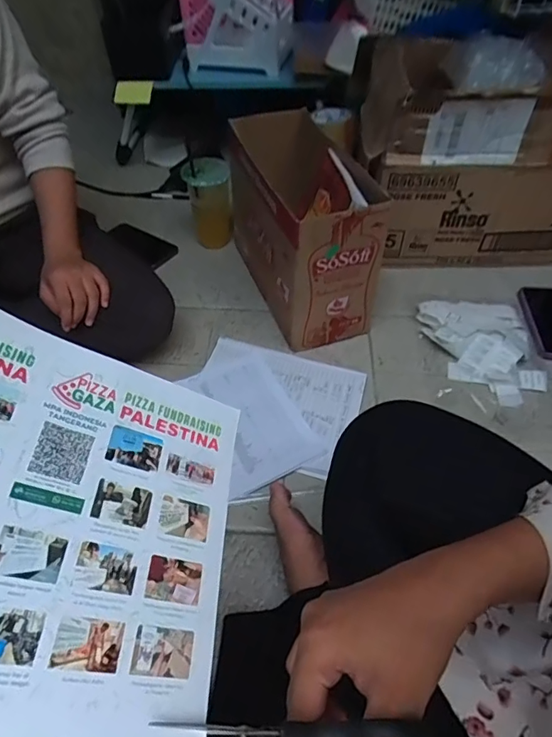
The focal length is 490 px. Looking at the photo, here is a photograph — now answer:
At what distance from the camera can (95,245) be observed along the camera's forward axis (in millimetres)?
698

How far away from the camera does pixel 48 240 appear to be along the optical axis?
67.9 centimetres

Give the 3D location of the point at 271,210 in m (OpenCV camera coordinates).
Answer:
(-0.006, -0.216, 0.668)

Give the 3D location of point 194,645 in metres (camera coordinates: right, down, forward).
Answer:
(-0.036, 0.122, 0.215)

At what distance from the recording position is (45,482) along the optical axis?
0.21 metres

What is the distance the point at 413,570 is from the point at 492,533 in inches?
2.06

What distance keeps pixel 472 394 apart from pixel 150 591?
2.020 ft

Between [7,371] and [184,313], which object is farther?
[184,313]

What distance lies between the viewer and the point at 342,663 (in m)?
0.24

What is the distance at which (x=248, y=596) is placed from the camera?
553 mm

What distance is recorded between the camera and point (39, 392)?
0.22 metres

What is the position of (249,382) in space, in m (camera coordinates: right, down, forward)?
(-0.039, 0.021, 0.725)

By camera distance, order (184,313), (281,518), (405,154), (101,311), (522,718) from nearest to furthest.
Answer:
1. (522,718)
2. (281,518)
3. (101,311)
4. (405,154)
5. (184,313)

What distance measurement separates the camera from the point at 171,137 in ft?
3.50

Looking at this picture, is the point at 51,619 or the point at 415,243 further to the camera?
the point at 415,243

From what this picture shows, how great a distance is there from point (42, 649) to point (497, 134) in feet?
2.73

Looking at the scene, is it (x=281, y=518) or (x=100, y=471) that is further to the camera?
(x=281, y=518)

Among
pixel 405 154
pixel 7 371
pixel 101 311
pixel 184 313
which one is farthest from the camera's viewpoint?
pixel 184 313

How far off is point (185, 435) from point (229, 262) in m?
0.70

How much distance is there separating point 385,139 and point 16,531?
2.357 ft

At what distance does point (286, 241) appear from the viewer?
650 millimetres

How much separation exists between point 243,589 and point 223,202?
646 mm

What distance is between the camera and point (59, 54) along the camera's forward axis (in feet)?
3.57
